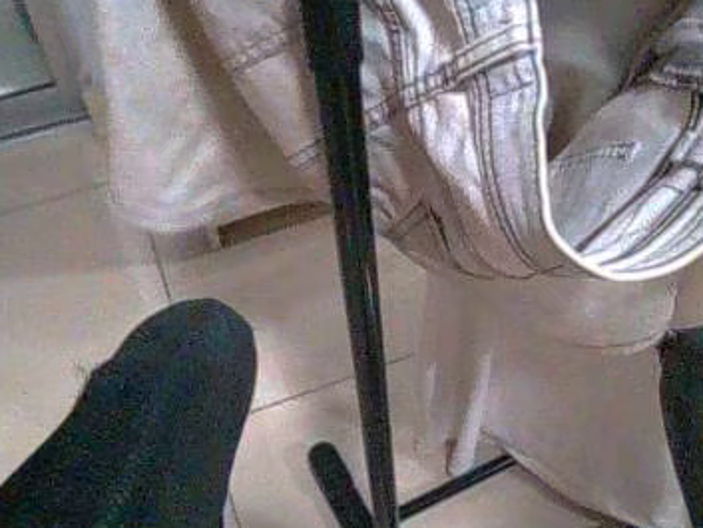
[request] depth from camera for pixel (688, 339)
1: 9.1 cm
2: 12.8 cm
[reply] 1
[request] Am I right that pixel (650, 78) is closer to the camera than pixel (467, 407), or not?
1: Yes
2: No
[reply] 1
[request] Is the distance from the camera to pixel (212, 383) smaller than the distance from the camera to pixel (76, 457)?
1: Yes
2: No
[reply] 2
